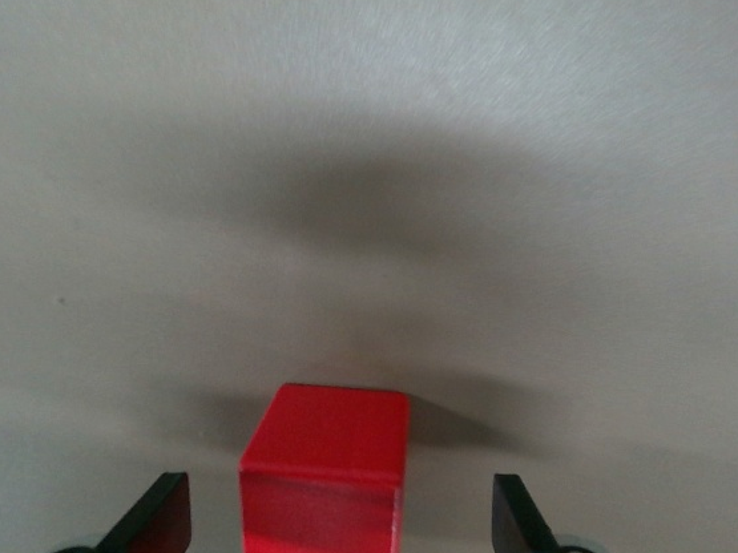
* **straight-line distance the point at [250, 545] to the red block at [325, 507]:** 3.0 centimetres.
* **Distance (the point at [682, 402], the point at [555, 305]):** 6.2 centimetres.
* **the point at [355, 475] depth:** 15.5 centimetres.
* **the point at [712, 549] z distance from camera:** 20.2 centimetres.
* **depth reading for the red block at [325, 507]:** 15.7 centimetres.
